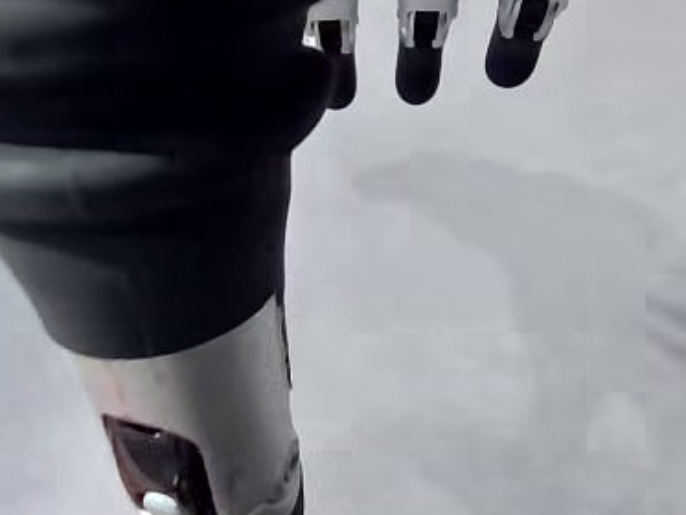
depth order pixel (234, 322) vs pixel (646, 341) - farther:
Pixel (646, 341)
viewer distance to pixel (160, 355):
63 mm
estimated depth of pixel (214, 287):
61 mm
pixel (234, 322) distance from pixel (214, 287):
6 mm
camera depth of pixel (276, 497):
80 mm
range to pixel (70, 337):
63 mm
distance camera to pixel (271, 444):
76 mm
